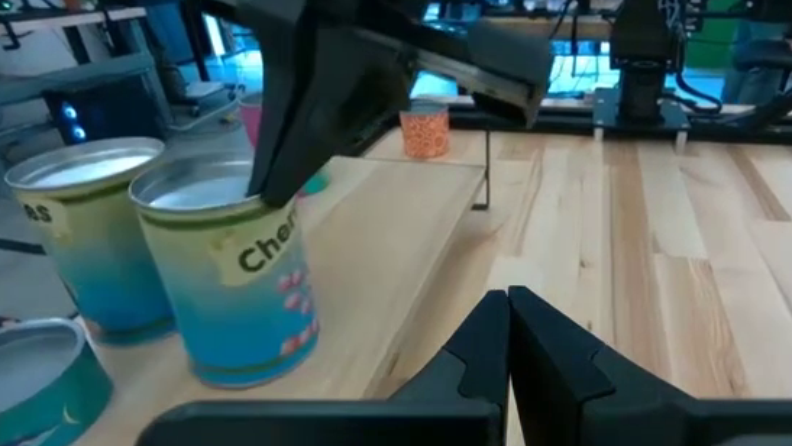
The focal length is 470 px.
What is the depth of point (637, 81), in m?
0.623
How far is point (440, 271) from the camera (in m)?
0.387
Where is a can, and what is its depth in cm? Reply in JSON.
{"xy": [68, 184], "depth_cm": 21.1}
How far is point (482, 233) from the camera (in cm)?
43.6
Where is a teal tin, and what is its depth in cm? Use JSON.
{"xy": [52, 383], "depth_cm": 19.8}
